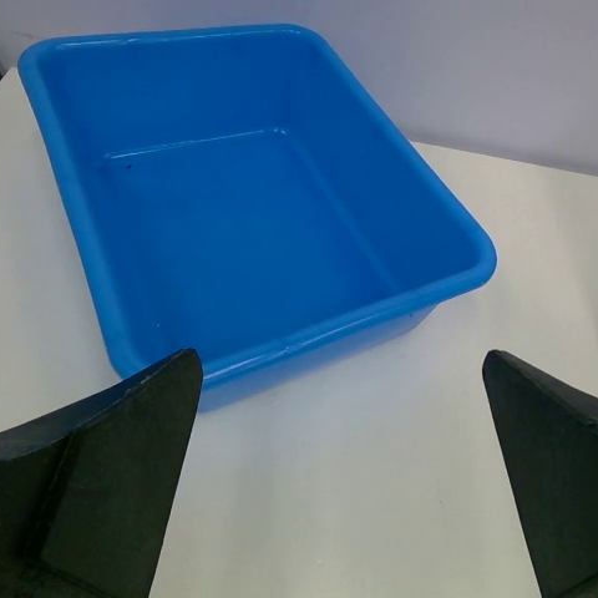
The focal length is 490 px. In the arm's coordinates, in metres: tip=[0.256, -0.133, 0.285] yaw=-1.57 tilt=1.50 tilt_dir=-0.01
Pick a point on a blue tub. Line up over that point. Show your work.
Blue tub: at (257, 217)
Going straight down, the gripper lands at: (273, 539)
Gap right in the image ≈ -0.052 m
Gap up in the image ≈ 0.325 m
Image right, in the arm's axes = (cos(yaw), sin(yaw)) = (cos(-1.57), sin(-1.57)) = (0.001, -1.000)
Image up, in the arm's axes = (-sin(yaw), cos(yaw)) = (1.000, 0.001)
Move = gap right · image right + gap up · image up = -0.052 · (0.001, -1.000) + 0.325 · (1.000, 0.001) = (0.325, 0.052) m
New position = tip + move = (0.256, -0.133) + (0.325, 0.052) = (0.581, -0.081) m
Length of the move = √(0.325² + 0.052²) = 0.329 m
Lined up already (within 0.02 m)? 0.329 ≥ 0.02, so no
